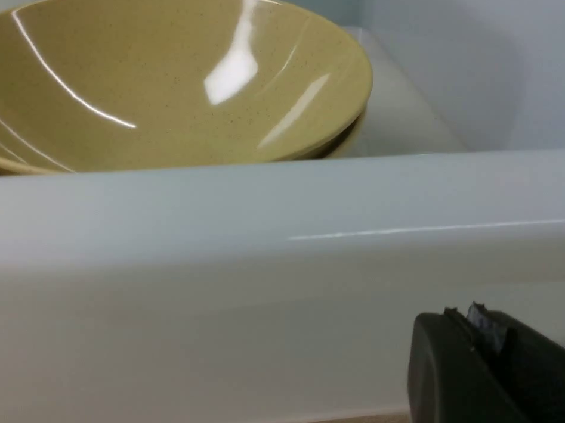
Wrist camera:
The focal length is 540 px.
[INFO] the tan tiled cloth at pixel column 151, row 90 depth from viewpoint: Not in frame.
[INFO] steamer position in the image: Not in this picture.
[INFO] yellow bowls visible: Yes.
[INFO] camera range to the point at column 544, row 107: 349 millimeters.
